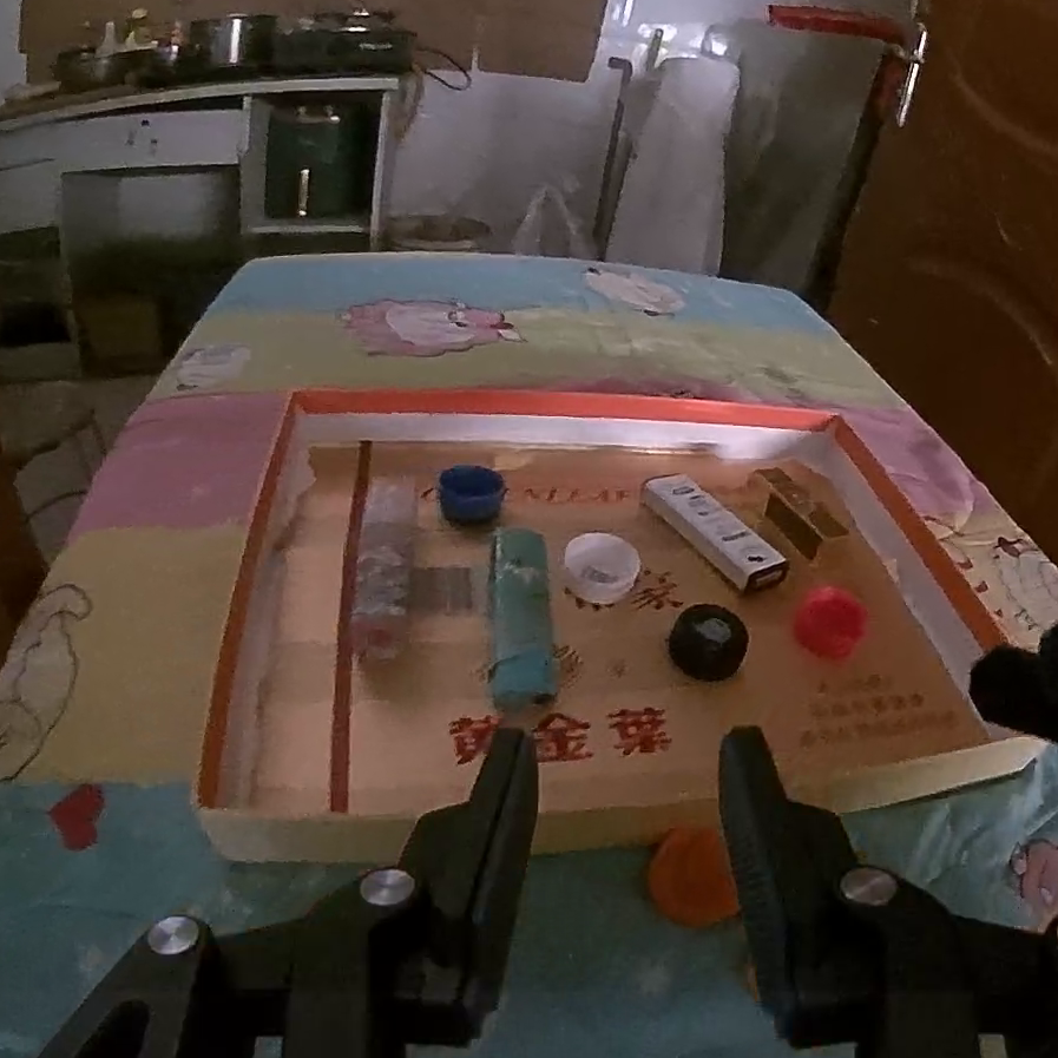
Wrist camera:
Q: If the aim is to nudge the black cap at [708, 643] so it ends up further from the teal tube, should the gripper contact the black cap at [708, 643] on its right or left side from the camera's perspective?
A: left
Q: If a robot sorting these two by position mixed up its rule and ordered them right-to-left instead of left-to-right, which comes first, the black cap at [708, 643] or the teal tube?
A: the black cap
